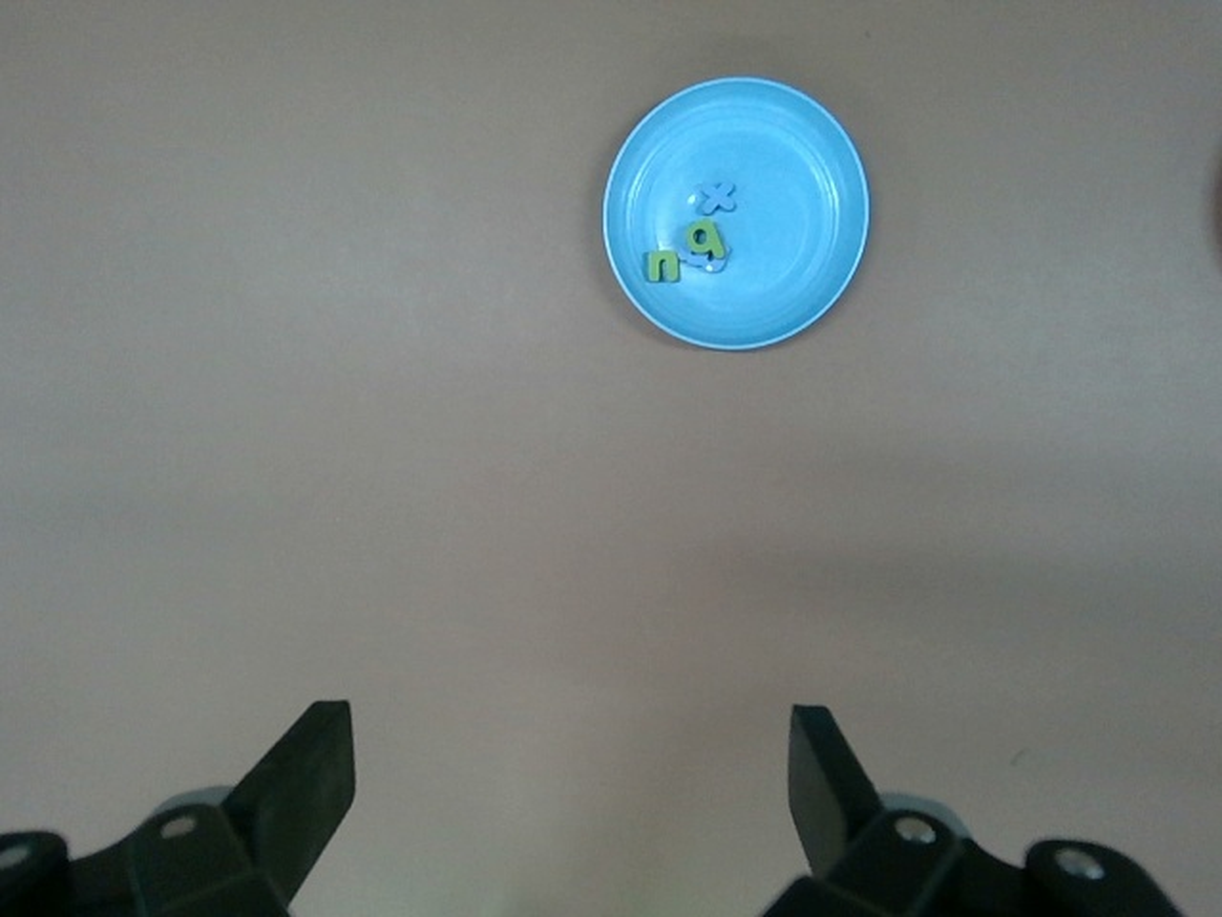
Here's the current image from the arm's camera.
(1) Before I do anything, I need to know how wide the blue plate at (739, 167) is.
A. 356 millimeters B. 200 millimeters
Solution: B
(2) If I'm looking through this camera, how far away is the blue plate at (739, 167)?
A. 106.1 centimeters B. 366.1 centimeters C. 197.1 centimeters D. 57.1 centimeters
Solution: D
